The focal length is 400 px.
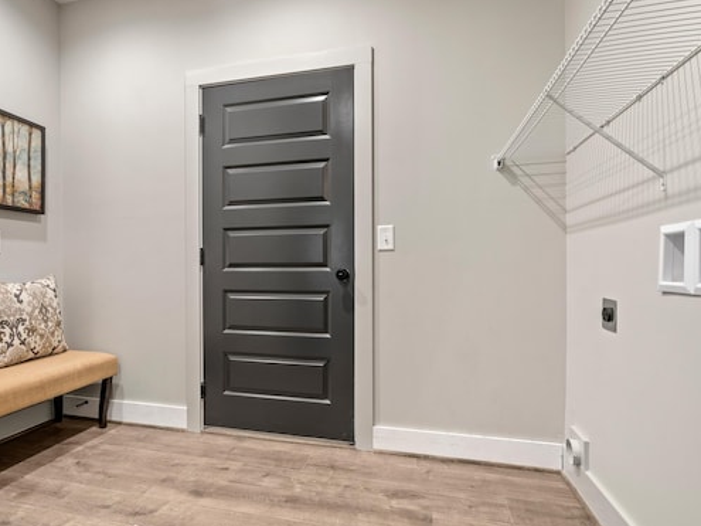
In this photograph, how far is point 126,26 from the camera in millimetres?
2453

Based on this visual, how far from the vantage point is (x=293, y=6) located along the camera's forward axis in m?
2.24

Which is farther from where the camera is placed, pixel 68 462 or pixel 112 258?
pixel 112 258

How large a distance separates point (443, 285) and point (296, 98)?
1.28m

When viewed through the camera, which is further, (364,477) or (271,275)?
(271,275)

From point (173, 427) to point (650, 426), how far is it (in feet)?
7.51

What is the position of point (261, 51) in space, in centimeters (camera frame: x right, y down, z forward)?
(-52, -120, 228)

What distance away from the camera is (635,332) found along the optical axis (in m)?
1.39

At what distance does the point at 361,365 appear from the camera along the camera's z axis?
2142mm

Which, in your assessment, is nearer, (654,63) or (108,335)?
(654,63)

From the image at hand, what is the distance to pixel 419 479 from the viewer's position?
6.07ft

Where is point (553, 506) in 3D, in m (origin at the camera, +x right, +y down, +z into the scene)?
(0.80, 0.98, 1.68)

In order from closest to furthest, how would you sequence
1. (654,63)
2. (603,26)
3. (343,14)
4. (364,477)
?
(654,63), (603,26), (364,477), (343,14)

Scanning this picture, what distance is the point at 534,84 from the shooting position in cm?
204

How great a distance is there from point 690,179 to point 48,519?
2349 millimetres

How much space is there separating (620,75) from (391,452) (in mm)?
1857

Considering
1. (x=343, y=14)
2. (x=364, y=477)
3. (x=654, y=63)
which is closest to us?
(x=654, y=63)

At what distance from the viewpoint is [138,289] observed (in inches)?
95.9

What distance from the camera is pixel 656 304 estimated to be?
1.27 m

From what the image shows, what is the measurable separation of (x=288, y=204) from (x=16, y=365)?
1.70 metres

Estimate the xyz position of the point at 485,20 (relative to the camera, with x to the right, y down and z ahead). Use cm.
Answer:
(65, -118, 207)

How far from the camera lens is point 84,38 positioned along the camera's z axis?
2517mm

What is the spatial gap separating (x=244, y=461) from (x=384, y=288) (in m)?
1.12
